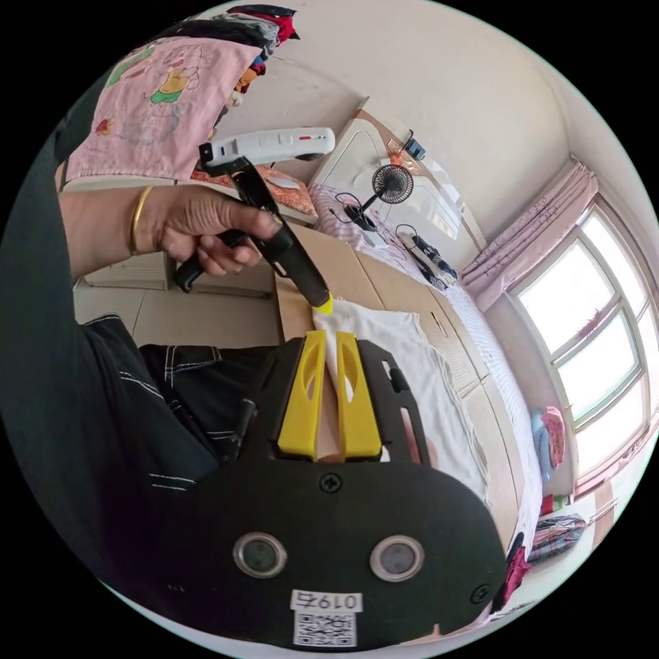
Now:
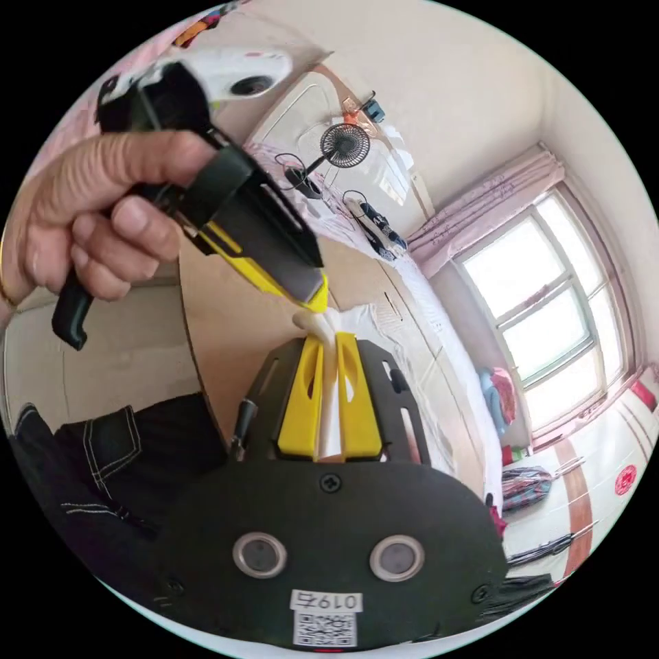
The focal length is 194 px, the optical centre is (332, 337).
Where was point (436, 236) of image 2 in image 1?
[489, 268]
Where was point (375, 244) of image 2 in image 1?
[426, 273]
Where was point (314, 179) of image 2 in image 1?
[370, 215]
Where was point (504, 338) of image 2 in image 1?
[559, 374]
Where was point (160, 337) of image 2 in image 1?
[227, 336]
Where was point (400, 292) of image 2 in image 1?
[447, 315]
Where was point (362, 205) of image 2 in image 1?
[413, 238]
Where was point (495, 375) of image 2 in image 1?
[546, 414]
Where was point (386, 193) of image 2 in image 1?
[439, 228]
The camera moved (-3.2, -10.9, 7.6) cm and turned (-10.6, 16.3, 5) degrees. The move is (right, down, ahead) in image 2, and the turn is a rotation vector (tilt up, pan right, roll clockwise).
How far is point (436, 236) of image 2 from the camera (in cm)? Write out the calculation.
Same point in image 1: (489, 268)
Lens distortion: too large to triangulate
Depth ≈ 230.0 cm
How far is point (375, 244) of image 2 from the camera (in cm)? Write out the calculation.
Same point in image 1: (426, 273)
Lens distortion: too large to triangulate
Depth ≈ 119.9 cm
